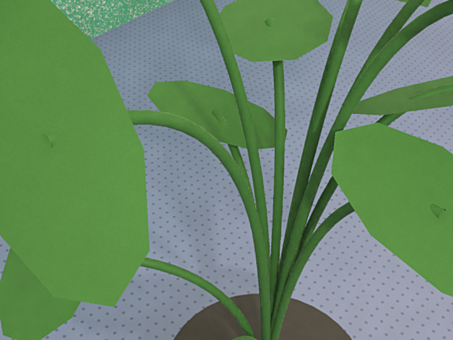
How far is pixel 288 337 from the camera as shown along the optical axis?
0.344 metres

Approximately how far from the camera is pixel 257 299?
36.3cm

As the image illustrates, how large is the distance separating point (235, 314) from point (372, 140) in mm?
119

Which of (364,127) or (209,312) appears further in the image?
(209,312)

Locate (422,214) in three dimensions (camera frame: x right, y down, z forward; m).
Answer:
(0.060, 0.013, 0.198)

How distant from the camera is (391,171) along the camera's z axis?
8.03 inches

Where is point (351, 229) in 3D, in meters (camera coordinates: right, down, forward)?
(0.104, 0.049, 0.542)

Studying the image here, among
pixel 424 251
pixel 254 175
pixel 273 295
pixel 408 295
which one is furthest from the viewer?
pixel 408 295

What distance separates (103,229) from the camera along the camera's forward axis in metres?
0.148

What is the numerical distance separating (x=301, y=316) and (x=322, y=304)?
5.09 inches

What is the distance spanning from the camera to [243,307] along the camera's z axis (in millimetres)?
359

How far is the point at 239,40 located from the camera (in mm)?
244

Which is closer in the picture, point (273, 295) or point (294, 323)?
point (273, 295)

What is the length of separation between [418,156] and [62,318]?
0.439 ft

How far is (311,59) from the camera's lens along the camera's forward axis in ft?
2.510

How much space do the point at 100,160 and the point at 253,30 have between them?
4.68 inches

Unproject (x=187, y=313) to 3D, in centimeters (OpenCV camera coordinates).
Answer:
(-2.8, 10.4, 46.9)

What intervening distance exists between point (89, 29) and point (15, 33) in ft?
2.133

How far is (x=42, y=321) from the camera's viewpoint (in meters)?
0.231

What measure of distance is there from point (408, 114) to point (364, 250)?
0.700 feet

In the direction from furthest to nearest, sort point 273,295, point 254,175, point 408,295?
1. point 408,295
2. point 273,295
3. point 254,175

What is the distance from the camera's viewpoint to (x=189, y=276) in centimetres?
27.2
